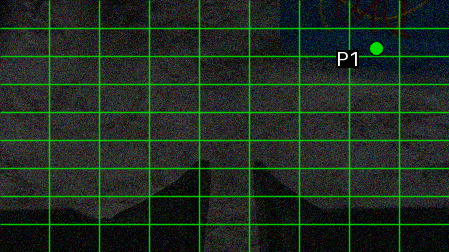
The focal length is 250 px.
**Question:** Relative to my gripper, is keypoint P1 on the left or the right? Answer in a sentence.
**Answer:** Compared with the jaws, keypoint P1 is off to the right.

